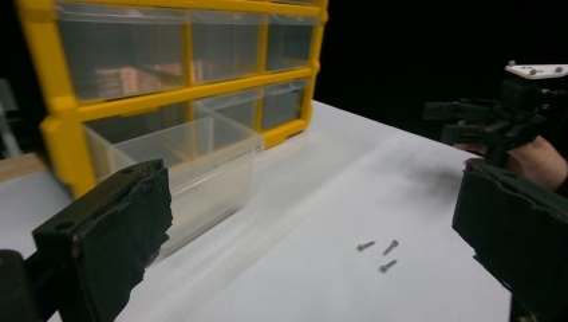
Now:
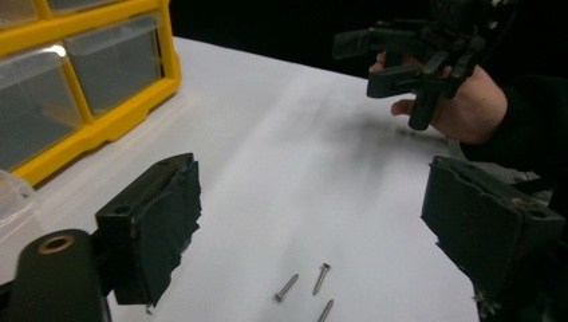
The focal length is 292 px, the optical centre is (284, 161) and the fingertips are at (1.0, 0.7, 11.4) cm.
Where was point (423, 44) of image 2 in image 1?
[493, 116]
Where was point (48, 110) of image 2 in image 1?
[241, 122]
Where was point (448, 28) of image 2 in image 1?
[514, 107]
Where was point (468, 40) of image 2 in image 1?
[529, 116]
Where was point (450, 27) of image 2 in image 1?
[515, 106]
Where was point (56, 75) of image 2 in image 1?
[253, 103]
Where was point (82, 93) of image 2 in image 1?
[261, 115]
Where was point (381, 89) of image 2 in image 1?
[451, 137]
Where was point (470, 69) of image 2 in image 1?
[529, 136]
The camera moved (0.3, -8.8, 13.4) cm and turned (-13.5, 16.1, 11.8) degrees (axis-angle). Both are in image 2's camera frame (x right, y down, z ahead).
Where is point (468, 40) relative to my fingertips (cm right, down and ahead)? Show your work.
Same point in image 1: (529, 116)
Lens distortion: small
With the camera's turn undone = (529, 116) rotated by (13.5, -16.1, -11.8) degrees = (407, 18)
Parallax in x = 407 - 468 = -61 px
Pixels from centre = 407 - 284 = 123 px
Depth = (focal length * move right - pixels from centre * move ahead) / parallax = (292 * 0.3 - 123 * 13.4) / (-61) = (87.6 - 1648.2) / (-61) = -1560.6 / (-61) = 25.6 cm
Right of the camera: about 16.3 cm
Down from the camera: about -10.7 cm
Offset = (right, down, depth) - fingertips = (16.3, -10.7, 25.6) - (1.0, 0.7, 11.4) = (15.3, -11.4, 14.2) cm
Between the fingers? no
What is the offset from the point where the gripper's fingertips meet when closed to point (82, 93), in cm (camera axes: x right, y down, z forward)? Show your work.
Same point in image 1: (261, 115)
Lens distortion: small
With the camera's turn undone = (261, 115) rotated by (13.5, -16.1, -11.8) degrees = (151, 50)
Parallax in x = 151 - 82 = 69 px
Pixels from centre = 151 - 284 = -133 px
Depth = (focal length * move right - pixels from centre * move ahead) / parallax = (292 * 0.3 - (-133) * 13.4) / 69 = (87.6 - (-1782.2)) / 69 = 1869.8 / 69 = 27.1 cm
Right of the camera: about -19.0 cm
Down from the camera: about -6.4 cm
Offset = (right, down, depth) - fingertips = (-19.0, -6.4, 27.1) - (1.0, 0.7, 11.4) = (-20.0, -7.1, 15.7) cm
Between the fingers? no
